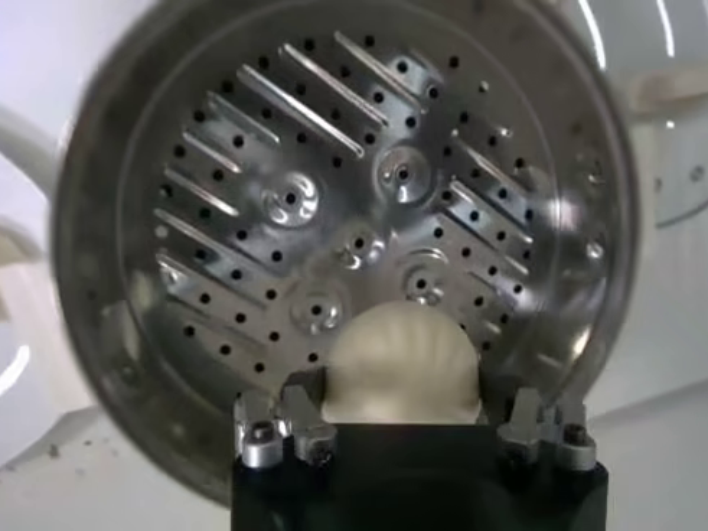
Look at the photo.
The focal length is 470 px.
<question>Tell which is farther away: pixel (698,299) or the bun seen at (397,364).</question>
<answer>pixel (698,299)</answer>
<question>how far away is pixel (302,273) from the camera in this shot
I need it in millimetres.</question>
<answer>299</answer>
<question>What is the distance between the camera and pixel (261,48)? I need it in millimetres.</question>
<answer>265</answer>
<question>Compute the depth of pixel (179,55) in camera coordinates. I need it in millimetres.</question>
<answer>238</answer>
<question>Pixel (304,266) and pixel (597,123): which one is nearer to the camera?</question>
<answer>pixel (597,123)</answer>
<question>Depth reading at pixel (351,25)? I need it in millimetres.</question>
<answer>269</answer>
